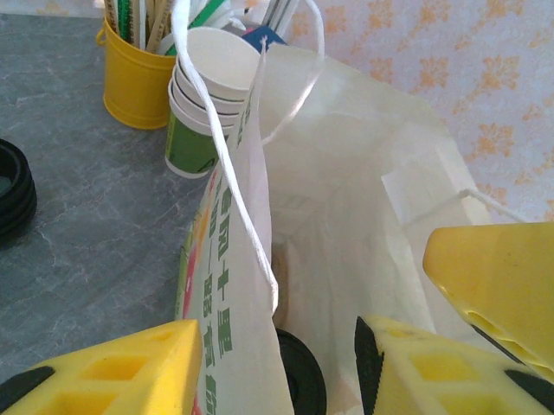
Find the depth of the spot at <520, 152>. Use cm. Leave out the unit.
48
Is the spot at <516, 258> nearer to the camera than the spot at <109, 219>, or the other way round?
spot at <516, 258>
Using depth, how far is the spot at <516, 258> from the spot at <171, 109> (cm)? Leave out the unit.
32
